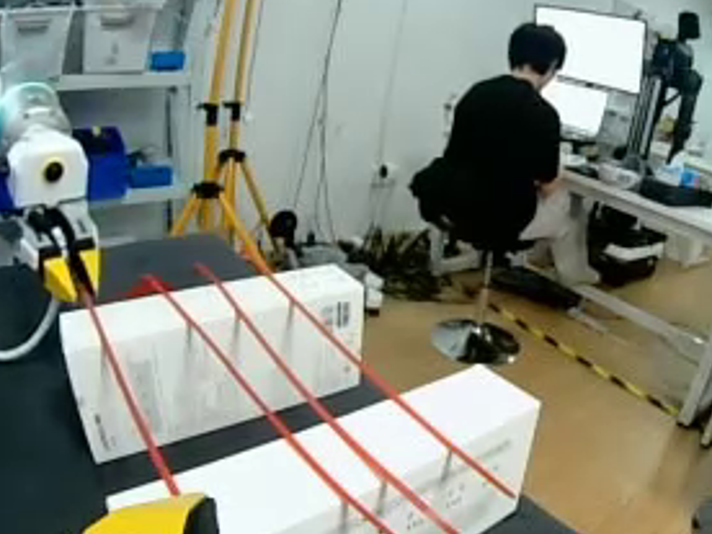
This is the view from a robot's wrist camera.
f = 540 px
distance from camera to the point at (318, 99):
2.75 meters
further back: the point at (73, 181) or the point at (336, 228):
The point at (336, 228)
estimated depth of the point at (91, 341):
0.38 meters
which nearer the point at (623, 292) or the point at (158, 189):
The point at (158, 189)
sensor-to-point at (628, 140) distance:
2.82 meters
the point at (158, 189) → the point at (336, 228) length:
1.34 meters
